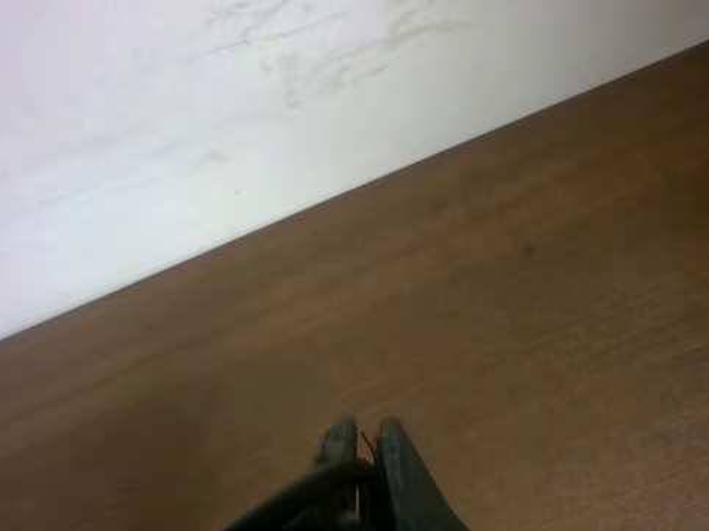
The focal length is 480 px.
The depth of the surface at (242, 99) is 419 millimetres.
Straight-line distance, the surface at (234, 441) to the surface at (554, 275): 288 millimetres.
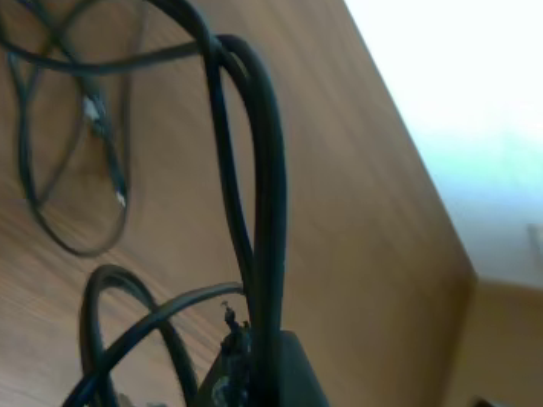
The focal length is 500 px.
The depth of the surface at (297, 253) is 534 millimetres.
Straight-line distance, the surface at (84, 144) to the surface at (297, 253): 269 millimetres.
